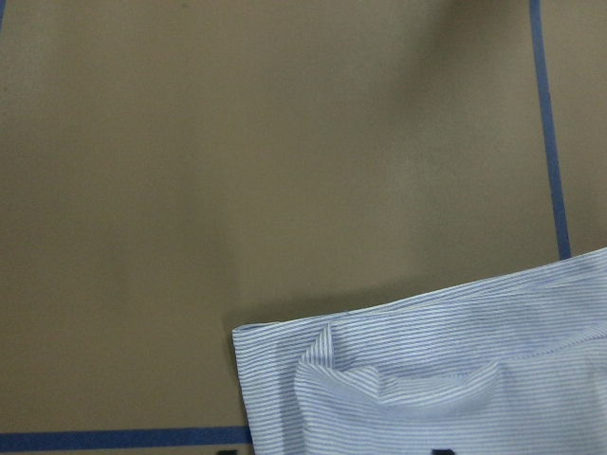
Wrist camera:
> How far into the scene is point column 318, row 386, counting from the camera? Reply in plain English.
Point column 318, row 386 is at a depth of 10.0 inches.
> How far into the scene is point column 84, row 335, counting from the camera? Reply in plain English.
Point column 84, row 335 is at a depth of 10.0 inches.
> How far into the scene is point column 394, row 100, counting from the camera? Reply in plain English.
Point column 394, row 100 is at a depth of 12.5 inches.
